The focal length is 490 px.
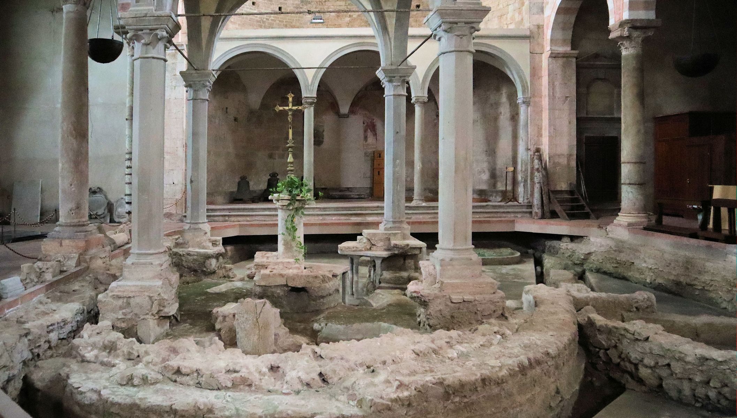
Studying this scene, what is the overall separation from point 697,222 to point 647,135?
13.2 feet

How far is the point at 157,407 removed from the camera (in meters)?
3.31

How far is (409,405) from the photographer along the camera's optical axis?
345 centimetres

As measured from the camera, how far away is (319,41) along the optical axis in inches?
565

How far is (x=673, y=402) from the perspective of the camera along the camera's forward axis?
4902mm

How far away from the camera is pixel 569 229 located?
11312 mm

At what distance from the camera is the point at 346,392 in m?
3.54

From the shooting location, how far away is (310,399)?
3424 mm

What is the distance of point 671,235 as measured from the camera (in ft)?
27.4

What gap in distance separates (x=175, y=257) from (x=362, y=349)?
5677 millimetres

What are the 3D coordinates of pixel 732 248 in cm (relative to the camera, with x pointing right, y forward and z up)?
(523, 697, -57)

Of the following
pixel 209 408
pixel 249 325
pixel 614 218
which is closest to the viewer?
pixel 209 408

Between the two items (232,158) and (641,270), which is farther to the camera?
(232,158)

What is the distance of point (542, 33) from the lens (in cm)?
1436

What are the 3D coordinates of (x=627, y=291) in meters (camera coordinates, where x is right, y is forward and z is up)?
(4.19, 7.85, -1.33)

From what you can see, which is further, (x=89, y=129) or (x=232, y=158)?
(x=232, y=158)

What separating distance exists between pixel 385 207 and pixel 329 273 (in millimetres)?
2448

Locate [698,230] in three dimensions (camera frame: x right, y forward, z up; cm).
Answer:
(529, 779, -34)

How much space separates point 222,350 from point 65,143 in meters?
4.73

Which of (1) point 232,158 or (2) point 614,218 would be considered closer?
(2) point 614,218

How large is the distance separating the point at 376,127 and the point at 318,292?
506 inches

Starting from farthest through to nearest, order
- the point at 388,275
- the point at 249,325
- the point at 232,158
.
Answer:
the point at 232,158 > the point at 388,275 > the point at 249,325

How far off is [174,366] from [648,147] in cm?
1381
